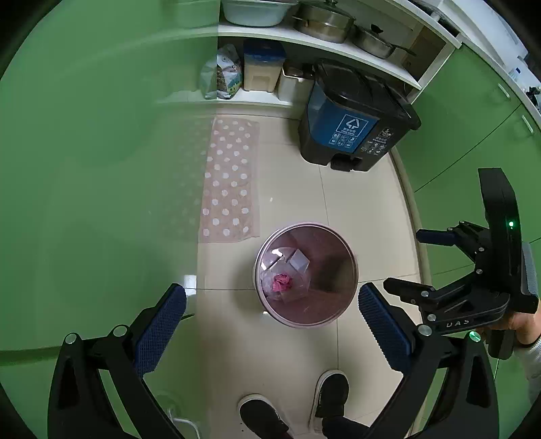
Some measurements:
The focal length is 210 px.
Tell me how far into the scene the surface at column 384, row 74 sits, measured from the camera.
Approximately 67.1 cm.
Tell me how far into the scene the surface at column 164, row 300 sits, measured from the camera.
Approximately 8.7 cm.
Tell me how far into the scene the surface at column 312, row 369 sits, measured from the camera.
Approximately 57.3 cm.
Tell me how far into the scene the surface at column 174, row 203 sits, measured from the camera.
Approximately 34.3 cm.
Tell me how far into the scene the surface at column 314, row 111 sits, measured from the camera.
Approximately 66.2 cm.
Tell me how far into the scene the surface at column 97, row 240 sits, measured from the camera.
Approximately 11.5 cm.
